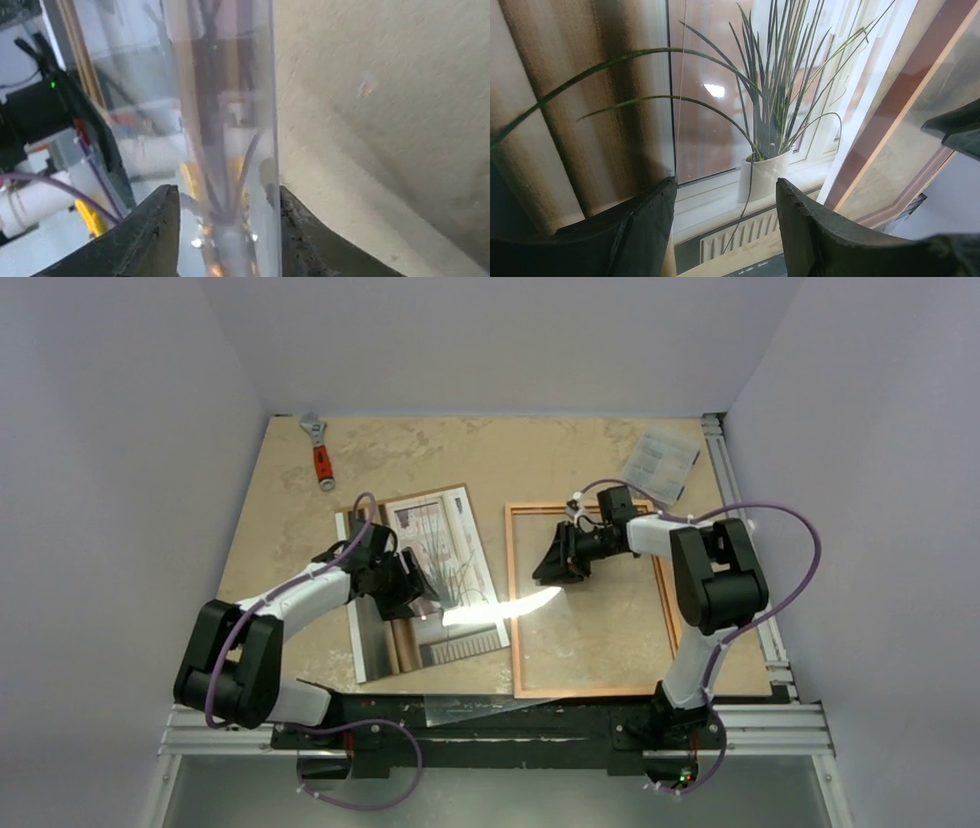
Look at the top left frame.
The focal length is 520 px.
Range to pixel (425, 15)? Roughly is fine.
11 cm
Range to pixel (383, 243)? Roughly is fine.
16 cm
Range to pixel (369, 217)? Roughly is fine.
16 cm
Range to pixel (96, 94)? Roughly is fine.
45 cm
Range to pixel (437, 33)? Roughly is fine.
11 cm
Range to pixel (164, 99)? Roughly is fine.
28 cm
